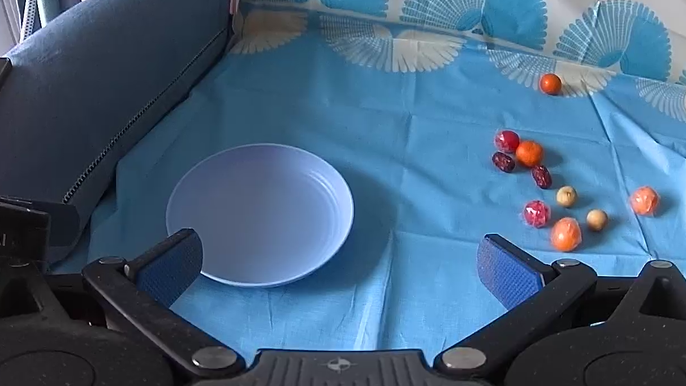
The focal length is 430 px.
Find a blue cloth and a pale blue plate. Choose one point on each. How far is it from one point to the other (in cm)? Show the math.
Blue cloth: at (408, 141), depth ≈ 55.0 cm
Pale blue plate: at (270, 212), depth ≈ 44.4 cm
Gap in the image plane ≈ 17.9 cm
Depth gap = 55.0 − 44.4 = 10.6 cm
Straight-line distance = √(gap in the image plane² + depth gap²) = √(17.9² + 10.6²) = 20.8 cm
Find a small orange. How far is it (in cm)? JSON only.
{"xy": [528, 153], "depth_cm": 50.5}
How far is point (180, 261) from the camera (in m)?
0.112
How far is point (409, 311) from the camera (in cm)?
36.1
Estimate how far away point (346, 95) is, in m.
0.627
